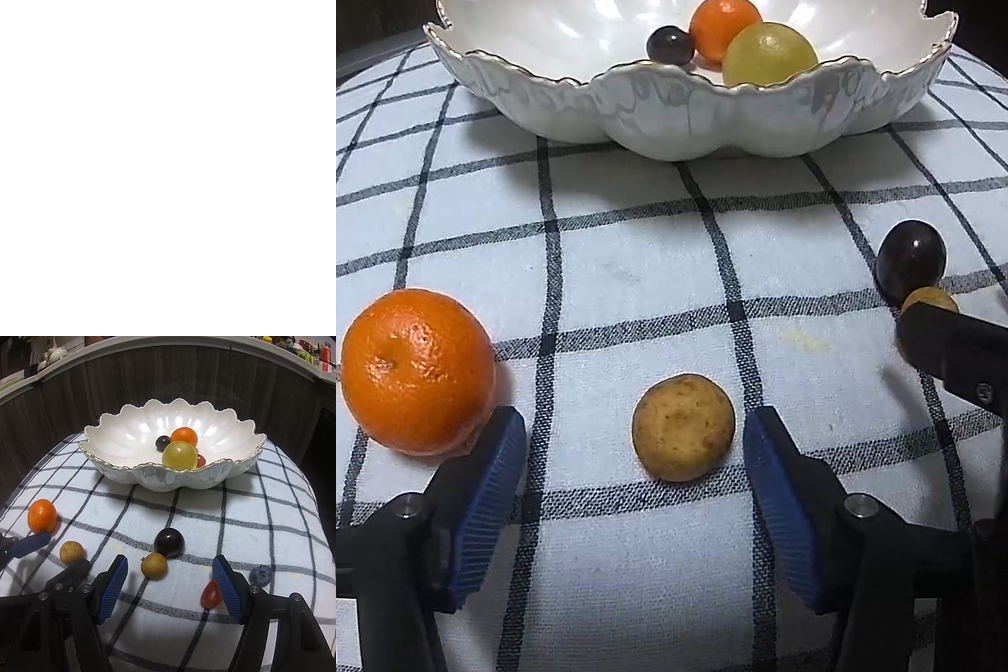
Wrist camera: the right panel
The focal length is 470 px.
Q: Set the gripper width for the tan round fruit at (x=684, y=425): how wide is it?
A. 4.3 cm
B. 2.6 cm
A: B
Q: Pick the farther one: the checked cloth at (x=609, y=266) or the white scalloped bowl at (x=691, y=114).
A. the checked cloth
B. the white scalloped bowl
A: A
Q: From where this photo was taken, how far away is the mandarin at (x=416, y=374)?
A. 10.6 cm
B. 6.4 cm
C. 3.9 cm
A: A
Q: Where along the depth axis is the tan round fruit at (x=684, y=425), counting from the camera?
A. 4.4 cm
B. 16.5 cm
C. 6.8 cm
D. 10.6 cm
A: D
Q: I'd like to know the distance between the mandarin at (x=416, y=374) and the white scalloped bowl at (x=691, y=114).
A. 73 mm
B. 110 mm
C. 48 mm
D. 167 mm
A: B
